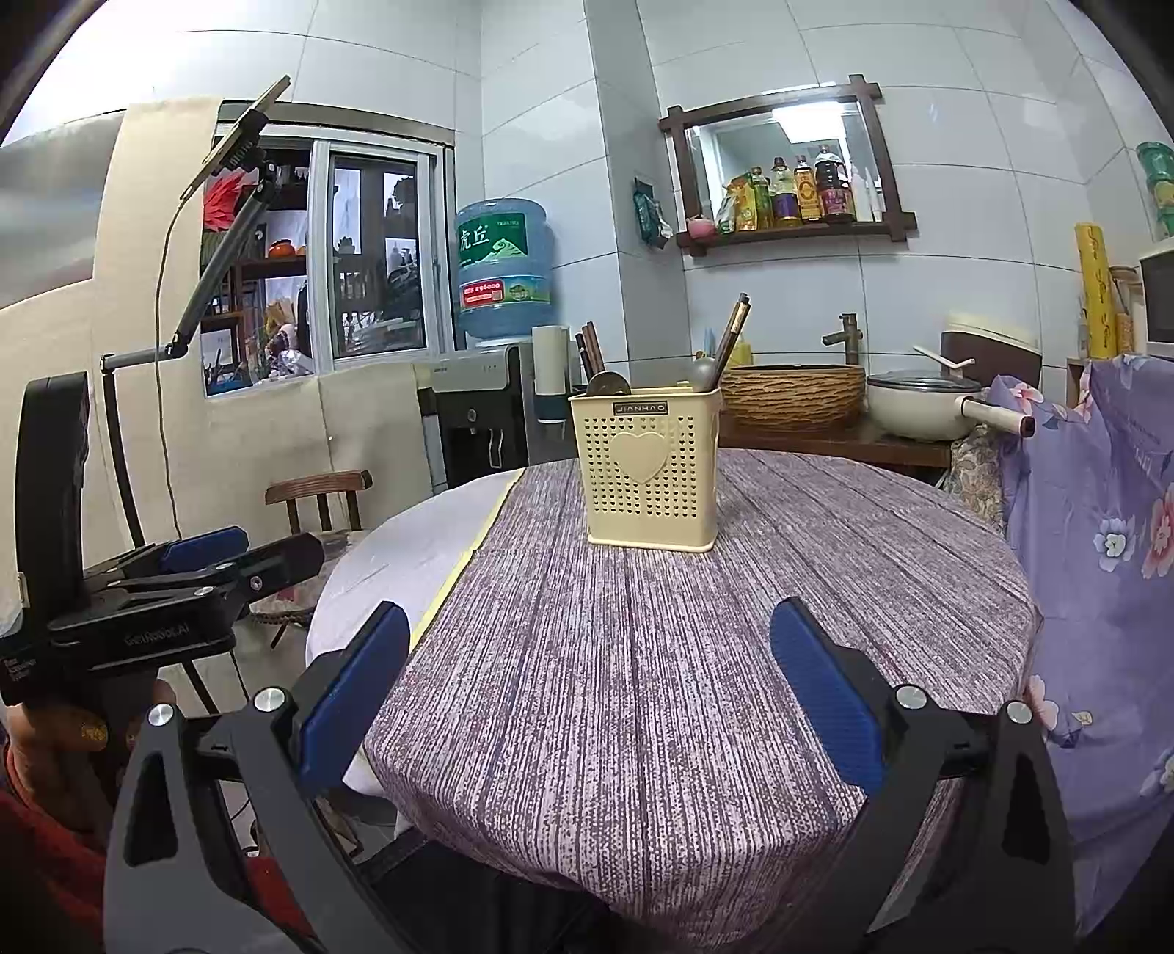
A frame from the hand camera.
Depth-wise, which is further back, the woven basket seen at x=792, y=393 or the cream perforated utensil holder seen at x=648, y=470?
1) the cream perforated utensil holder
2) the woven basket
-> 2
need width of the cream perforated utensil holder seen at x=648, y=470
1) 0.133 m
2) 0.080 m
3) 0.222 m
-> 1
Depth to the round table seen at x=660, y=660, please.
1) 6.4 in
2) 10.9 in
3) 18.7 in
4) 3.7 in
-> 2
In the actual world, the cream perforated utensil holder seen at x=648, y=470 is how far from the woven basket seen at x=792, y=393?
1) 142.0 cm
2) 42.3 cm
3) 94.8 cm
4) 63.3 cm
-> 4
